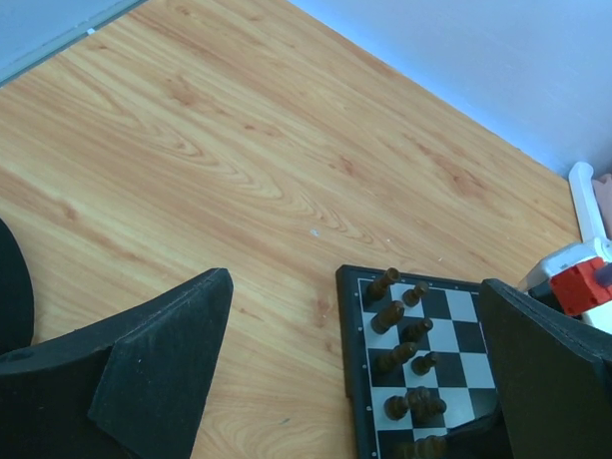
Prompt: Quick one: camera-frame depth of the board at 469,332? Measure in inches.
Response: 15.5 inches.

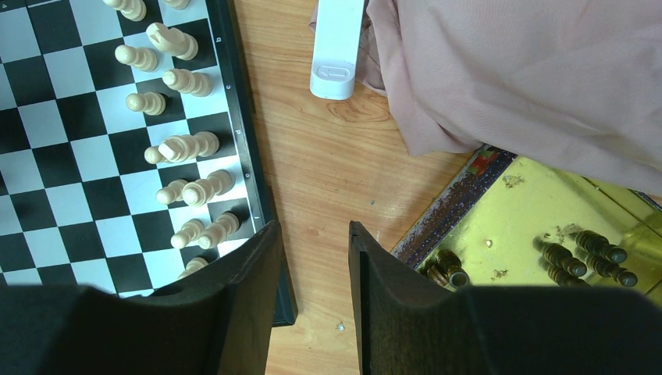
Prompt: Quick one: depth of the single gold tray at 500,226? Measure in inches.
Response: 9.9 inches.

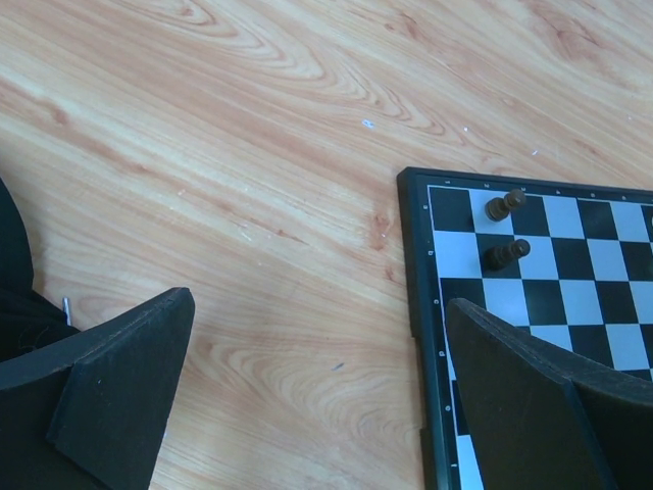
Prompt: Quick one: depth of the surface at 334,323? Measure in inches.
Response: 10.7 inches.

